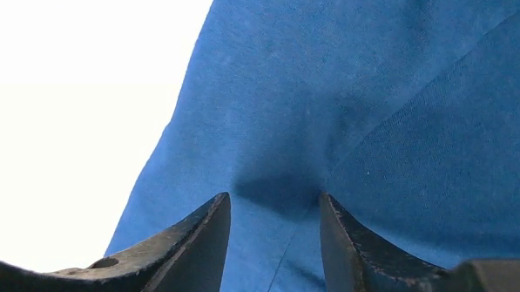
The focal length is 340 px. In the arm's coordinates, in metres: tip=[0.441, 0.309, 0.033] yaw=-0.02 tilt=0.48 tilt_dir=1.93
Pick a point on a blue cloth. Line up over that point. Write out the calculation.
Blue cloth: at (384, 81)
Going straight down, the gripper lands at: (275, 196)
Offset right in the image ~ 0.041 m
Offset up in the image ~ 0.053 m
Image right, in the arm's axes = (cos(yaw), sin(yaw)) = (cos(-0.02), sin(-0.02)) = (1.000, -0.020)
Image up, in the arm's axes = (-sin(yaw), cos(yaw)) = (0.020, 1.000)
Move = offset right * image right + offset up * image up = 0.041 * (1.000, -0.020) + 0.053 * (0.020, 1.000) = (0.042, 0.052) m
Target = tip + move = (0.441, 0.309) + (0.042, 0.052) = (0.483, 0.361) m
Length of the move = sqrt(0.042**2 + 0.052**2) = 0.067 m
Lined up already (within 0.02 m)? 0.067 >= 0.02, so no
